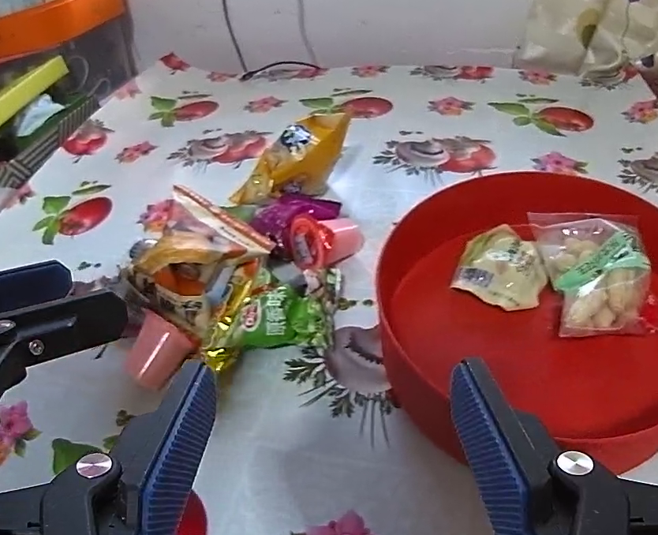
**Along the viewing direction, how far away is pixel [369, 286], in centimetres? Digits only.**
34.1

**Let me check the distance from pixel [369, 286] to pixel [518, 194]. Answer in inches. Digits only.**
5.1

